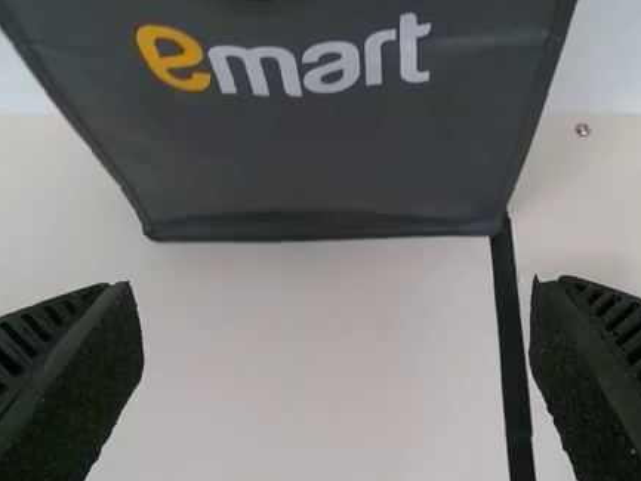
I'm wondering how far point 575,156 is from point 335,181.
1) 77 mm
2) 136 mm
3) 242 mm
3)
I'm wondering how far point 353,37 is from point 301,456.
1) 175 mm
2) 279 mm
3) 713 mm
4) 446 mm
2)
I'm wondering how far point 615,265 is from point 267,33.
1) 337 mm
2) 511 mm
1)
